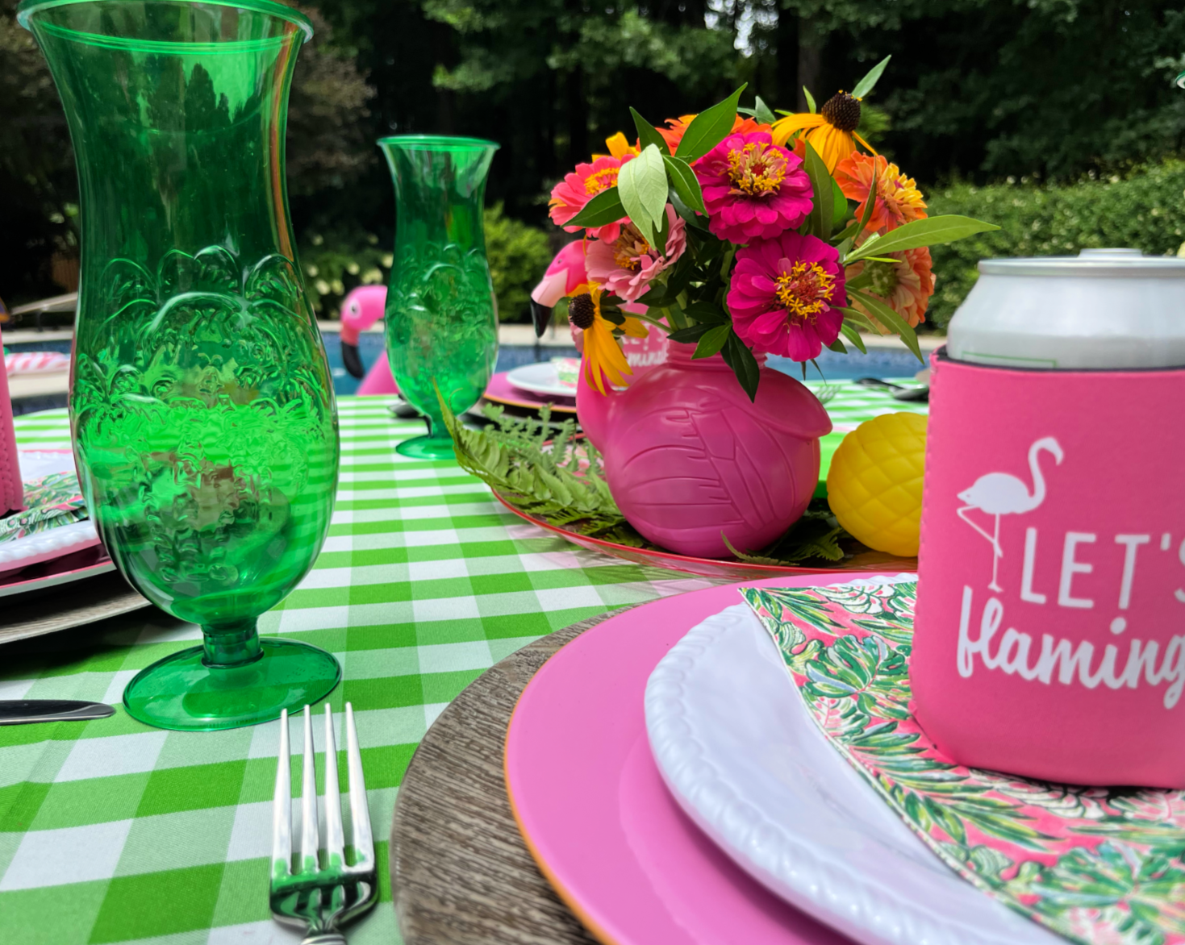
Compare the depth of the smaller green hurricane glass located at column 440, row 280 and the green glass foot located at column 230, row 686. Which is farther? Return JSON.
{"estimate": "smaller green hurricane glass"}
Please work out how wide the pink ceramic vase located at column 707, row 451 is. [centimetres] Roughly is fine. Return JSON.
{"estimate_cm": 11}
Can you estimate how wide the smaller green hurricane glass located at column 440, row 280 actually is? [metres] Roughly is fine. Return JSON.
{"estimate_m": 0.06}
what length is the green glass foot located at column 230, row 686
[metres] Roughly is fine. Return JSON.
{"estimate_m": 0.08}
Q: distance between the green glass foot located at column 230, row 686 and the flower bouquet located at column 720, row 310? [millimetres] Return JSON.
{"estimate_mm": 249}
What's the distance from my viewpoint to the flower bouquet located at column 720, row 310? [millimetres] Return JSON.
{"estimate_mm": 488}
